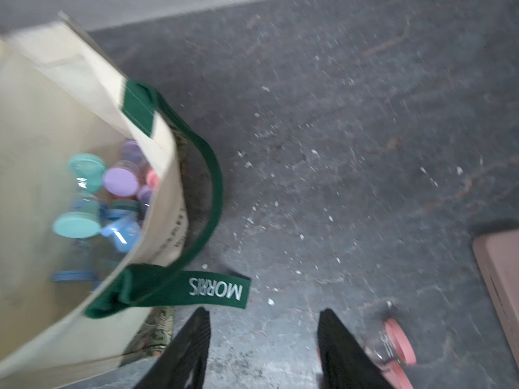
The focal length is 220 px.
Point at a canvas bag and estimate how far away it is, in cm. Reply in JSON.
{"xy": [51, 104], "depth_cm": 27.3}
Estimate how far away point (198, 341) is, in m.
0.077
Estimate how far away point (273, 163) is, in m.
0.373
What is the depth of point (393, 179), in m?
0.335
